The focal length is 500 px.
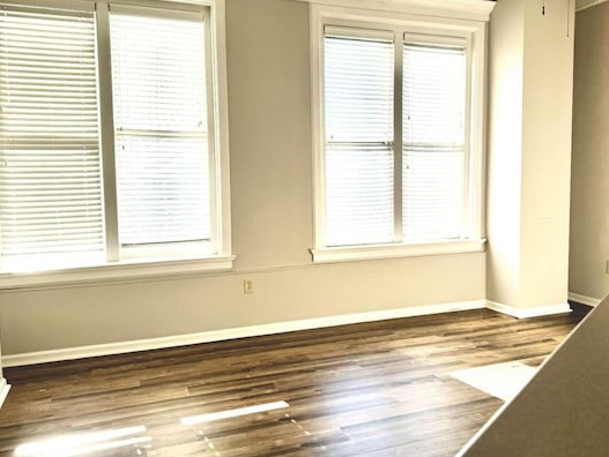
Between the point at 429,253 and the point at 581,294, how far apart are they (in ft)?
5.60

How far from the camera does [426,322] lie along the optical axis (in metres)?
4.32

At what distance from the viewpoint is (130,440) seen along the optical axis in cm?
247

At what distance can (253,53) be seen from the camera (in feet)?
12.5

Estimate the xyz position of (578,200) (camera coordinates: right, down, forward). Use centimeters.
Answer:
(270, -28, 485)

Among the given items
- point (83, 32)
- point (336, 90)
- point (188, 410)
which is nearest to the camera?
point (188, 410)

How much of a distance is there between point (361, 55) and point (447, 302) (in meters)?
2.37

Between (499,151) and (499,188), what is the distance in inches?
13.1

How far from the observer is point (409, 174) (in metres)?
4.45

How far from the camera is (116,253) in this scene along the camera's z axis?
3646mm

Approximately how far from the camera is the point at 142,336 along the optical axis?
374 cm

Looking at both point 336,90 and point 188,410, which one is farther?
point 336,90

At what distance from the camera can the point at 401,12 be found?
4209mm

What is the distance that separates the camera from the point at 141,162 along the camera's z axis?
3.68 meters

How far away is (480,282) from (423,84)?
1.93 m

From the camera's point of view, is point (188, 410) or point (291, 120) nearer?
point (188, 410)

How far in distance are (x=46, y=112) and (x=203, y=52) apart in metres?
1.19

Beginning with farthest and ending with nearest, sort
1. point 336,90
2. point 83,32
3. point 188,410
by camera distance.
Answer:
1. point 336,90
2. point 83,32
3. point 188,410

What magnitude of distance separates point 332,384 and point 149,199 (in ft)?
6.17

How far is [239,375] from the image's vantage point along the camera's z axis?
10.6 feet

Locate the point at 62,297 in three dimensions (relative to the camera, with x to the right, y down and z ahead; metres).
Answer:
(-1.68, 0.48, 3.52)

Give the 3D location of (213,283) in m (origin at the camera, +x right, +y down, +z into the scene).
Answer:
(-0.70, 0.42, 3.89)
